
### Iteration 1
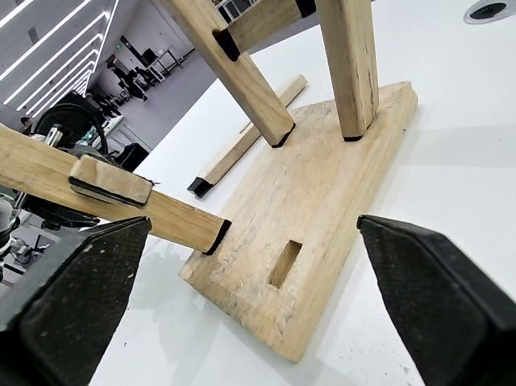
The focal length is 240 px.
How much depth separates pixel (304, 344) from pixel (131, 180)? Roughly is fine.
3 cm.
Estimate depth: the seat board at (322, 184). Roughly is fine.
19 cm.
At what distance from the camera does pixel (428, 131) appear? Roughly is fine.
19 cm.
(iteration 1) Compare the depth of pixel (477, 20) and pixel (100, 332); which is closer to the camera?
Pixel (100, 332).
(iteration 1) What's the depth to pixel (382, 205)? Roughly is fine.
17 cm.

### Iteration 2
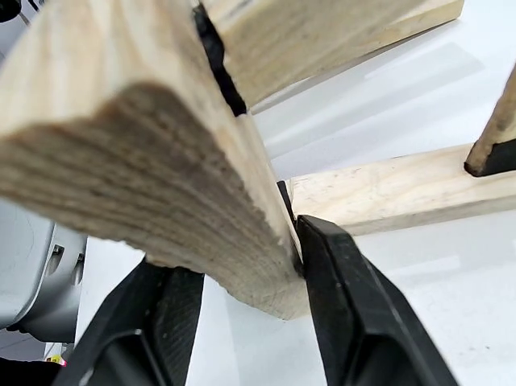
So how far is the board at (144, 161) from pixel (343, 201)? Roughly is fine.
12 cm.
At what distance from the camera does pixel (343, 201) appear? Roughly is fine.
14 cm.
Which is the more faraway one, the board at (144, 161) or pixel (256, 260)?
Pixel (256, 260).
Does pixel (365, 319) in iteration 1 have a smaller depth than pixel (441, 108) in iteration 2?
Yep.
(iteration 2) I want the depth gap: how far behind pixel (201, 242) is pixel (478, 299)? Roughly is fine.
6 cm.
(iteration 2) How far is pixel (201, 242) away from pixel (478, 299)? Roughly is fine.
14 cm.
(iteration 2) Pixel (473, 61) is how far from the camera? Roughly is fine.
19 cm.
